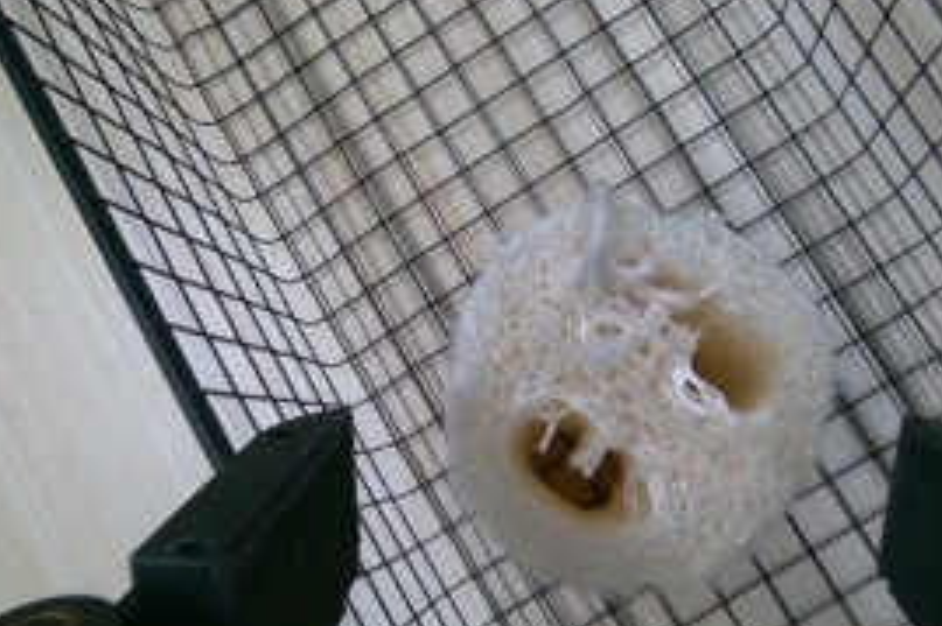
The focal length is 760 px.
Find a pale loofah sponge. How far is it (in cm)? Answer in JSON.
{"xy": [642, 379], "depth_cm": 11.5}
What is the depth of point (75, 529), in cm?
21.2
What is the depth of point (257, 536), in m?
0.07
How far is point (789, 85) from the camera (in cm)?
19.4
